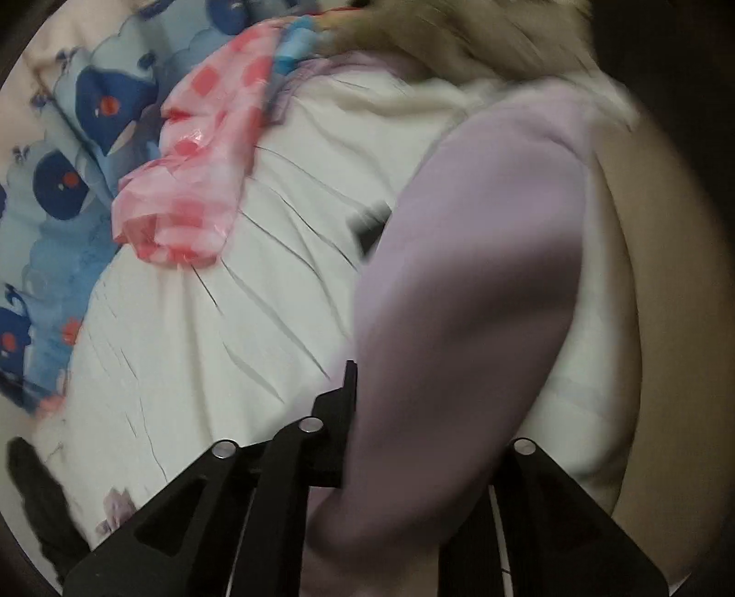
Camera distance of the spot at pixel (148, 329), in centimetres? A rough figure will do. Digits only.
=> 29
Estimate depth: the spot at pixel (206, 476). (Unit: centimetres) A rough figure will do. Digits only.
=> 5
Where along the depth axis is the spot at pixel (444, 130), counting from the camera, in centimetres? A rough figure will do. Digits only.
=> 22
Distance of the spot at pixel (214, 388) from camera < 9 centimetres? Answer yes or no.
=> no
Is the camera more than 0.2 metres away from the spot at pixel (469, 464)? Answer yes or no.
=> no
